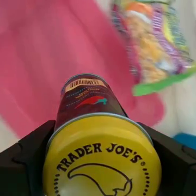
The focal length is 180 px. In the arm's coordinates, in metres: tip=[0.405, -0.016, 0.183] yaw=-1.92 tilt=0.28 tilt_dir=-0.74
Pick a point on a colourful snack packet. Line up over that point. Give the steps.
Colourful snack packet: at (154, 46)
Going straight down, the gripper lands at: (95, 129)
Offset right in the image: about 0.105 m
Offset up in the image: about 0.077 m
Image right, in the arm's axes = (cos(yaw), sin(yaw)) = (cos(-1.92), sin(-1.92)) = (-0.342, -0.940)
Image up, in the arm's axes = (-sin(yaw), cos(yaw)) = (0.940, -0.342)
Move = offset right * image right + offset up * image up = 0.105 * (-0.342, -0.940) + 0.077 * (0.940, -0.342) = (0.036, -0.125) m
New position = tip + move = (0.405, -0.016) + (0.036, -0.125) = (0.441, -0.141) m
Distance to move = sqrt(0.036^2 + (-0.125)^2) = 0.130 m
Lined up already (within 0.02 m)? 0.130 >= 0.02, so no
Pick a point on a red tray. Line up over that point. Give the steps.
Red tray: at (29, 60)
Going straight down, the gripper lands at: (95, 129)
Offset right in the image: about -0.069 m
Offset up in the image: about 0.062 m
Image right, in the arm's axes = (cos(yaw), sin(yaw)) = (cos(-1.92), sin(-1.92)) = (-0.342, -0.940)
Image up, in the arm's axes = (-sin(yaw), cos(yaw)) = (0.940, -0.342)
Move = offset right * image right + offset up * image up = -0.069 * (-0.342, -0.940) + 0.062 * (0.940, -0.342) = (0.082, 0.044) m
New position = tip + move = (0.405, -0.016) + (0.082, 0.044) = (0.487, 0.028) m
Distance to move = sqrt(0.082^2 + 0.044^2) = 0.093 m
Lined up already (within 0.02 m)? 0.093 >= 0.02, so no
